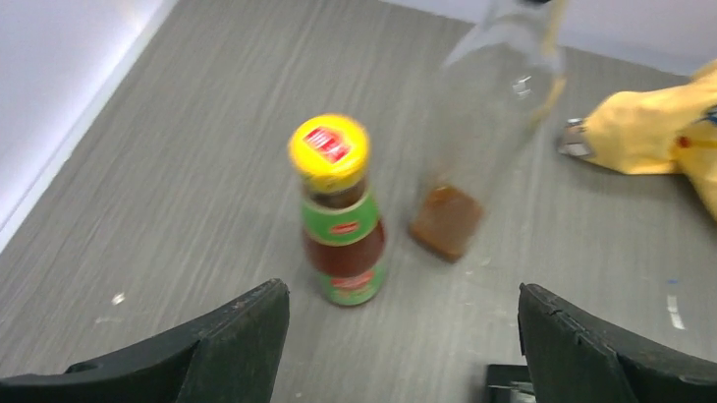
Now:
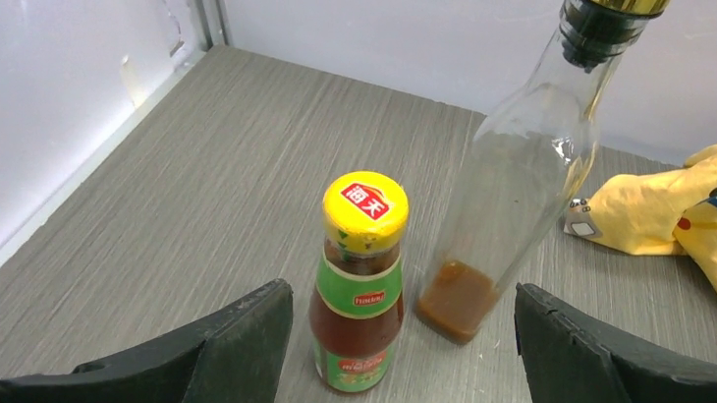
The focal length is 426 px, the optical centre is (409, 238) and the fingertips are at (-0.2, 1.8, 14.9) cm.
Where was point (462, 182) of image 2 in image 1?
[437, 112]
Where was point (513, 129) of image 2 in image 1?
[476, 64]
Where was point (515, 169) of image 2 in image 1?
[483, 101]
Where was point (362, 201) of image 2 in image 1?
[323, 146]
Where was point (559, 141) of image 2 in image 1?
[521, 75]
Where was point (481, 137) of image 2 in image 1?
[448, 71]
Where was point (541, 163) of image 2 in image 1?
[507, 96]
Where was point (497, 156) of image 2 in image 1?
[465, 89]
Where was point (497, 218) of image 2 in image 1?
[471, 148]
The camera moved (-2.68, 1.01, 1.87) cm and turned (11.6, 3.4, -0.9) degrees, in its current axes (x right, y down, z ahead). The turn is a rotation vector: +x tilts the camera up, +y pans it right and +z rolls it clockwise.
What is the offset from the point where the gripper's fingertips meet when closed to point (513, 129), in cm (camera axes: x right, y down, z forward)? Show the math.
In image 1: (476, 64)
Lens distortion: small
Corrected for the turn = (476, 64) rotated by (-11.6, -3.4, 0.9) degrees = (449, 160)
Shift in x = 449 - 513 = -64 px
Pixels from centre = 449 - 409 = 40 px
Depth = (focal length × move right - pixels from centre × move ahead) / shift = (426 × (-2.68) - 40 × 1.87) / (-64) = (-1141.68 - 74.8) / (-64) = -1216.48 / (-64) = 19.0 cm
Right of the camera = (x - centre x) × depth / focal length = (513 - 409) × 19.0 / 426 = 4.6 cm
Down from the camera = (y - centre y) × depth / focal length = (129 - 238) × 19.0 / 426 = -4.9 cm
Offset = (right, down, depth) - fingertips = (4.6, -4.9, 19.0) - (-0.2, 1.8, 14.9) = (4.8, -6.7, 4.1) cm
Would closing now pinch that exact spot? no
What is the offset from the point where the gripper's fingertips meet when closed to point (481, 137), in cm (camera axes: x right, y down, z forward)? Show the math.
In image 1: (448, 71)
Lens distortion: small
Corrected for the turn = (448, 71) rotated by (-11.6, -3.4, 0.9) degrees = (423, 165)
Shift in x = 423 - 481 = -58 px
Pixels from centre = 423 - 409 = 14 px
Depth = (focal length × move right - pixels from centre × move ahead) / shift = (426 × (-2.68) - 14 × 1.87) / (-58) = (-1141.68 - 26.18) / (-58) = -1167.86 / (-58) = 20.1 cm
Right of the camera = (x - centre x) × depth / focal length = (481 - 409) × 20.1 / 426 = 3.4 cm
Down from the camera = (y - centre y) × depth / focal length = (137 - 238) × 20.1 / 426 = -4.8 cm
Offset = (right, down, depth) - fingertips = (3.4, -4.8, 20.1) - (-0.2, 1.8, 14.9) = (3.6, -6.6, 5.2) cm
Would closing now pinch that exact spot? no
